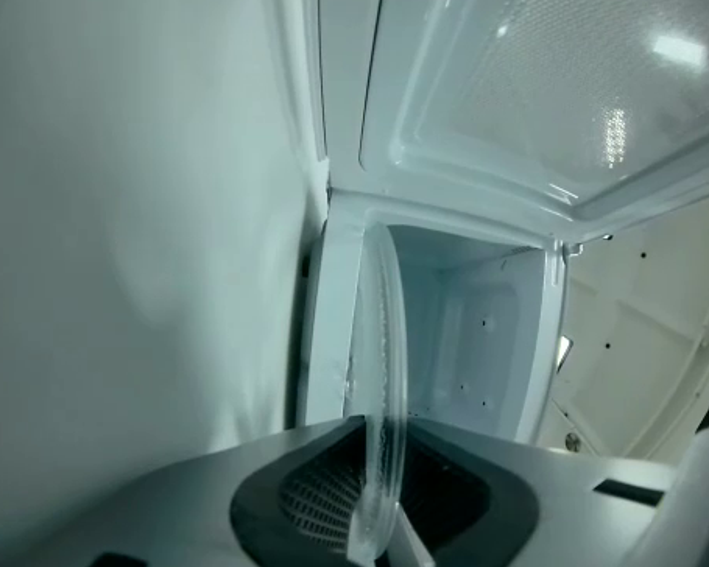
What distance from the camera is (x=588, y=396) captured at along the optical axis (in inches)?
71.36

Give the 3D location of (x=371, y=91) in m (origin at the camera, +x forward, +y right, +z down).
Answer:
(0.089, 0.006, -0.086)

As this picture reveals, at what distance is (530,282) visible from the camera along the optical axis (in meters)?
0.200

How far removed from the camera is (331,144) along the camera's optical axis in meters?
0.126

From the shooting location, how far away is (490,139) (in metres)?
0.107

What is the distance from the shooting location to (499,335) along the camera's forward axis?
0.857 feet

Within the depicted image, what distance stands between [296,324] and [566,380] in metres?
3.615

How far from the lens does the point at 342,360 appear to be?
0.555 ft

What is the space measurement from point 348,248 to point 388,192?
0.051 meters

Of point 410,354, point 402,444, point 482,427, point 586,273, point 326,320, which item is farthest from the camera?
point 586,273

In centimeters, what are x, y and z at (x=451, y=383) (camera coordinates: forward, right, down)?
(36.8, 16.8, 17.7)

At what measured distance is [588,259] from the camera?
2.212 meters

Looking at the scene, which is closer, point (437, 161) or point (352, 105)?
point (352, 105)

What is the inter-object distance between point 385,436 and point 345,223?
14.5 cm

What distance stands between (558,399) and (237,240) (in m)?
3.748

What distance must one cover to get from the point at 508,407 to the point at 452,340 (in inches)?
7.70

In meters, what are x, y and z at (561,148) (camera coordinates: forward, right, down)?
(0.094, 0.114, -0.080)

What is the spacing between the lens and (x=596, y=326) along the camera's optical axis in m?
1.967

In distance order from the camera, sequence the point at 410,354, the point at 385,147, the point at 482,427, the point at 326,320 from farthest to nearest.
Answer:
1. the point at 410,354
2. the point at 482,427
3. the point at 326,320
4. the point at 385,147

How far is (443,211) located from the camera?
0.570 feet

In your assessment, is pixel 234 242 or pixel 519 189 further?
pixel 519 189

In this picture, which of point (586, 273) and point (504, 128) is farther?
point (586, 273)

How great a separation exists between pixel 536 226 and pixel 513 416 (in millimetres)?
187
